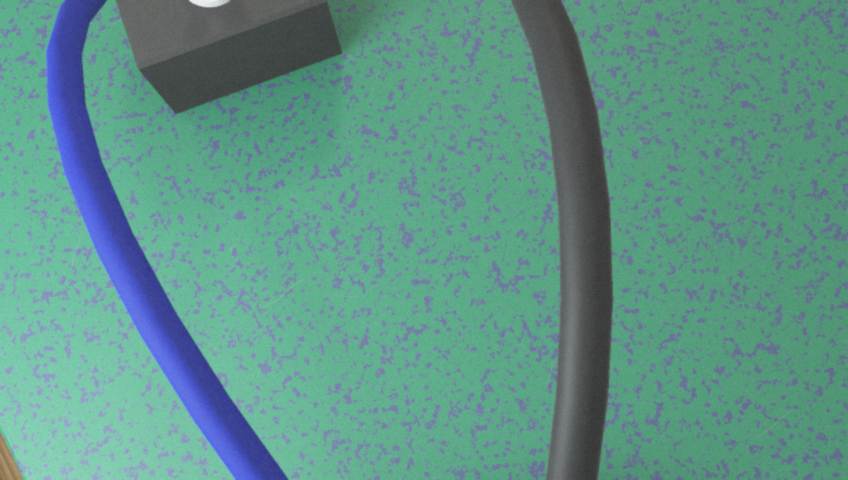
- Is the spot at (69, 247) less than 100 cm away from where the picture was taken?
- yes
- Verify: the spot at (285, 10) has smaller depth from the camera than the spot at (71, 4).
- no
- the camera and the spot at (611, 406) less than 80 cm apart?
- yes
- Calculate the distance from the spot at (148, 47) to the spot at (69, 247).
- 11.2 cm
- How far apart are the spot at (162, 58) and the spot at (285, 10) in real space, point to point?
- 5.7 cm
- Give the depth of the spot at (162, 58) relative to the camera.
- 45.5 cm
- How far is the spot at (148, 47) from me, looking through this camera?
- 45.5 cm
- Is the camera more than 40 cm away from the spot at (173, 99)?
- yes
